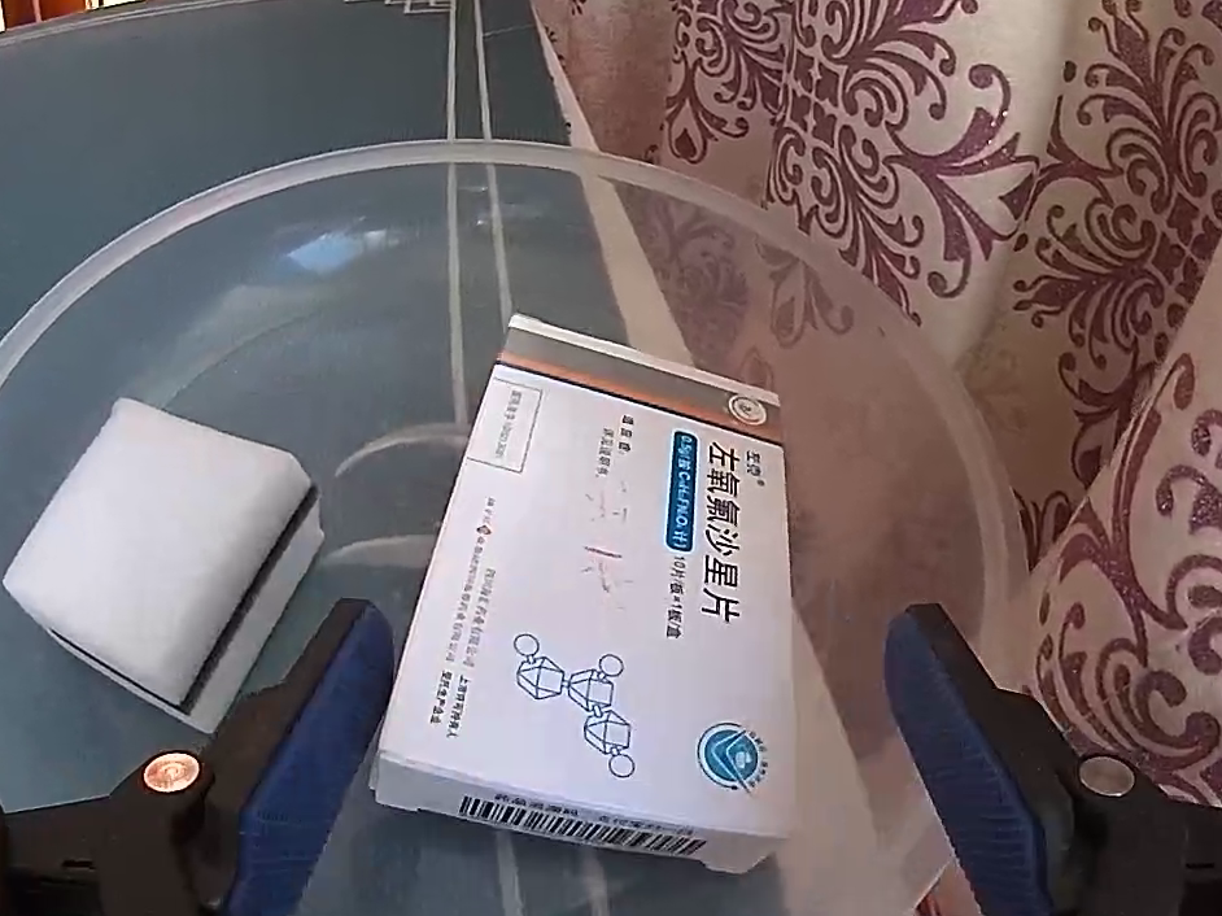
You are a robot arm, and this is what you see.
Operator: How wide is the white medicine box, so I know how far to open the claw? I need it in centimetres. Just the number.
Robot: 6.2
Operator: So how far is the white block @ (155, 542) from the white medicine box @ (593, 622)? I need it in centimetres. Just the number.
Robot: 7.9
